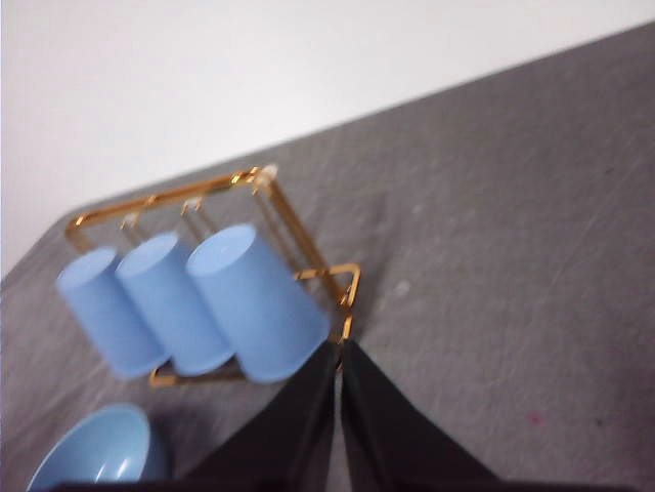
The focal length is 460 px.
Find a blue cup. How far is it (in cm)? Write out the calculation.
Pixel: (273, 325)
Opposite edges: (222, 327), (291, 273)
Span in pixels = √((291 − 222)² + (327 − 273)²) = 88 px
Actual span ≈ 6.6 cm
Depth = focal length × actual span ÷ span in pixels = 460 × 6.6 ÷ 88 = 34.5 cm
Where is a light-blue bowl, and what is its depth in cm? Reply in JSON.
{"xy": [113, 446], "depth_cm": 40.7}
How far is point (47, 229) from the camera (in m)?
1.000
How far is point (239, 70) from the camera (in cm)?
73.4
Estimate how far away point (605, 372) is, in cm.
30.6
